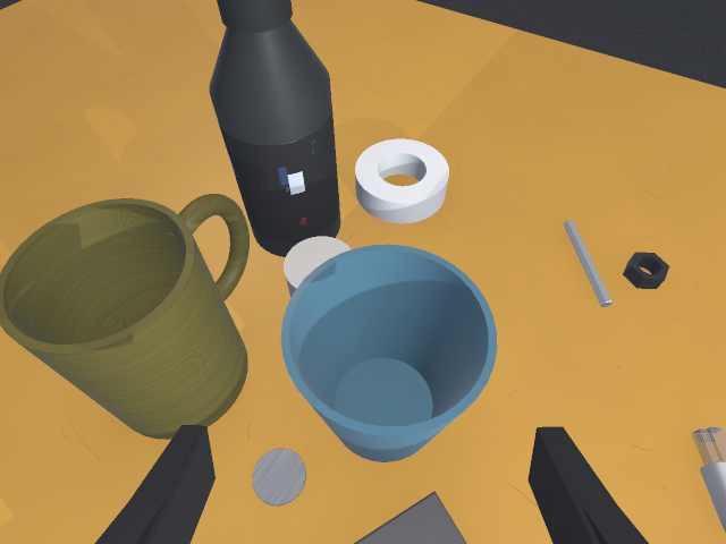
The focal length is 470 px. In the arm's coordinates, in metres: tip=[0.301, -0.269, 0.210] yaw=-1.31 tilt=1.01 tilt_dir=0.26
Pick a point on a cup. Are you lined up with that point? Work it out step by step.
Cup: pixel (388, 347)
Where the gripper would land if lowered straight down: (370, 524)
Error right in the image ≈ 0.009 m
Error up in the image ≈ 0.078 m
Image right, in the arm's axes = (cos(yaw), sin(yaw)) = (cos(-1.31), sin(-1.31)) = (0.258, -0.966)
Image up, in the arm's axes = (-sin(yaw), cos(yaw)) = (0.966, 0.258)
Move = error right × image right + error up × image up = 0.009 × (0.258, -0.966) + 0.078 × (0.966, 0.258) = (0.078, 0.011) m
Target = tip + move = (0.301, -0.269) + (0.078, 0.011) = (0.379, -0.258) m
Distance to move = √(0.078² + 0.011²) = 0.079 m
Lined up (within 0.02 m)? 0.079 ≥ 0.02, so no
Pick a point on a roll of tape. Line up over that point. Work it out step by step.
Roll of tape: pixel (401, 198)
Where the gripper would land if lowered straight down: (370, 524)
Error right in the image ≈ 0.018 m
Error up in the image ≈ 0.177 m
Image right, in the arm's axes = (cos(yaw), sin(yaw)) = (cos(-1.31), sin(-1.31)) = (0.258, -0.966)
Image up, in the arm's axes = (-sin(yaw), cos(yaw)) = (0.966, 0.258)
Move = error right × image right + error up × image up = 0.018 × (0.258, -0.966) + 0.177 × (0.966, 0.258) = (0.176, 0.028) m
Target = tip + move = (0.301, -0.269) + (0.176, 0.028) = (0.477, -0.241) m
Distance to move = √(0.176² + 0.028²) = 0.178 m
Lined up before the move (within 0.02 m)? 0.178 ≥ 0.02, so no
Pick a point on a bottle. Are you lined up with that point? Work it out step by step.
Bottle: pixel (276, 124)
Where the gripper would land if lowered straight down: (370, 524)
Error right in the image ≈ -0.043 m
Error up in the image ≈ 0.146 m
Image right, in the arm's axes = (cos(yaw), sin(yaw)) = (cos(-1.31), sin(-1.31)) = (0.258, -0.966)
Image up, in the arm's axes = (-sin(yaw), cos(yaw)) = (0.966, 0.258)
Move = error right × image right + error up × image up = -0.043 × (0.258, -0.966) + 0.146 × (0.966, 0.258) = (0.130, 0.079) m
Target = tip + move = (0.301, -0.269) + (0.130, 0.079) = (0.431, -0.190) m
Distance to move = √(0.130² + 0.079²) = 0.152 m
Lined up (within 0.02 m)? 0.152 ≥ 0.02, so no
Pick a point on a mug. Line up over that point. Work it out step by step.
Mug: pixel (117, 286)
Where the gripper would land if lowered straight down: (370, 524)
Error right in the image ≈ -0.121 m
Error up in the image ≈ 0.093 m
Image right, in the arm's axes = (cos(yaw), sin(yaw)) = (cos(-1.31), sin(-1.31)) = (0.258, -0.966)
Image up, in the arm's axes = (-sin(yaw), cos(yaw)) = (0.966, 0.258)
Move = error right × image right + error up × image up = -0.121 × (0.258, -0.966) + 0.093 × (0.966, 0.258) = (0.059, 0.141) m
Target = tip + move = (0.301, -0.269) + (0.059, 0.141) = (0.360, -0.128) m
Distance to move = √(0.059² + 0.141²) = 0.153 m
Lined up before the move (within 0.02 m)? 0.153 ≥ 0.02, so no
